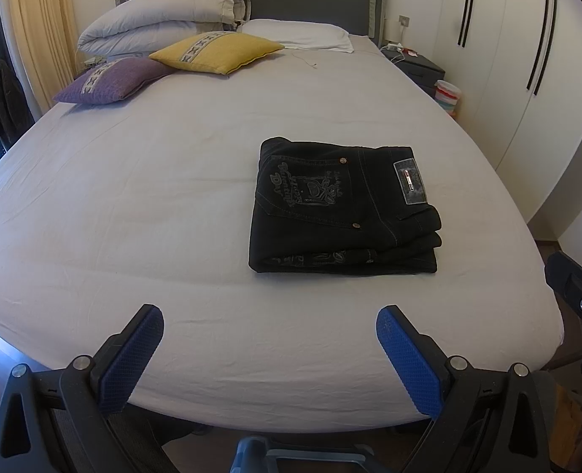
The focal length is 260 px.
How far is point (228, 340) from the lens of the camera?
0.865 ft

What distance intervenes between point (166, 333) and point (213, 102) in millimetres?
622

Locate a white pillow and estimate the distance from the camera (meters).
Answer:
(298, 33), 1.265 meters

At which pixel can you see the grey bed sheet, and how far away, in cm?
(150,197), 39.6 cm

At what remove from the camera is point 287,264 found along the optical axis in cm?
31.6

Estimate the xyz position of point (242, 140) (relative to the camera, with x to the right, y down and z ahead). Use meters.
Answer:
(-0.098, -0.198, 0.506)

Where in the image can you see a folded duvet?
(162, 16)

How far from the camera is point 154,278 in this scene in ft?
1.004

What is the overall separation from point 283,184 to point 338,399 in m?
0.299

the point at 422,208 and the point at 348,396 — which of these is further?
the point at 422,208

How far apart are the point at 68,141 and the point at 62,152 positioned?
6.8 centimetres

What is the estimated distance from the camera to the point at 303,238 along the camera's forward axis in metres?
0.334

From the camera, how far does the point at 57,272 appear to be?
0.296 m

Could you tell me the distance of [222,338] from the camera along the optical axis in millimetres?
265

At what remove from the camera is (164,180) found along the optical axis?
0.424 meters

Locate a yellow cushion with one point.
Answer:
[216,51]

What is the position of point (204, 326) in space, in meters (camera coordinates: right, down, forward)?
(-0.097, 0.102, 0.272)

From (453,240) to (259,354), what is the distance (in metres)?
0.334

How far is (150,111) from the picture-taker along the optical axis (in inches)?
24.68

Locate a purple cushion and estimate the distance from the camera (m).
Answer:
(111,80), 0.678 m

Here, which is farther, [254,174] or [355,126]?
[355,126]

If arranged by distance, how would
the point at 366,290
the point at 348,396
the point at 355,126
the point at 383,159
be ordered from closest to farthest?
the point at 348,396 < the point at 366,290 < the point at 383,159 < the point at 355,126
